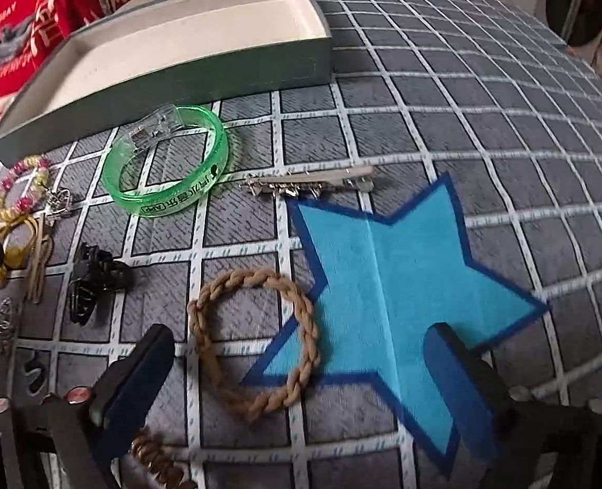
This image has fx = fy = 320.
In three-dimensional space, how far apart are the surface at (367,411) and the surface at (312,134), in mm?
140 mm
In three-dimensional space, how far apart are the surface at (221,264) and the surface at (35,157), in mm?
196 mm
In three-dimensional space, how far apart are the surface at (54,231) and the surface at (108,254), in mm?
68 mm
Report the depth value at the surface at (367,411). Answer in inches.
4.1 in
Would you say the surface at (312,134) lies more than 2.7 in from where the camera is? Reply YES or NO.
YES
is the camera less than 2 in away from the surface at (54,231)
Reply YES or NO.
NO
